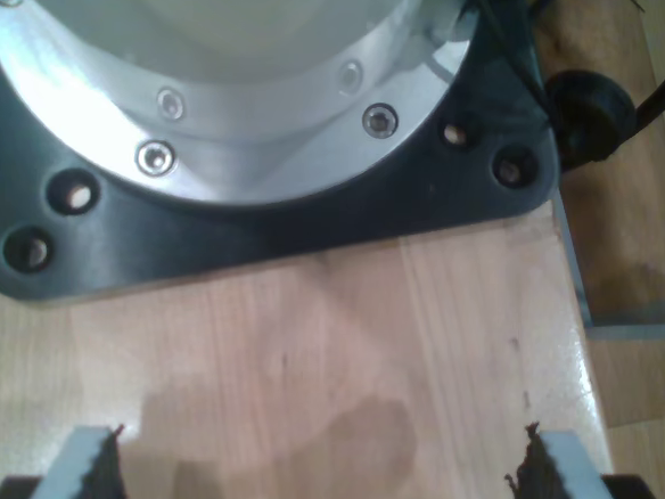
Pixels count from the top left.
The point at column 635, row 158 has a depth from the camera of 85.7 cm.
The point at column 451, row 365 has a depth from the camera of 17.8 cm.
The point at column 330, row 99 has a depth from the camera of 12.0 cm.
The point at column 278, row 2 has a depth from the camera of 8.2 cm.
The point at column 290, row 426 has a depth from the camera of 17.4 cm.
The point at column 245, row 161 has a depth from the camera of 14.6 cm.
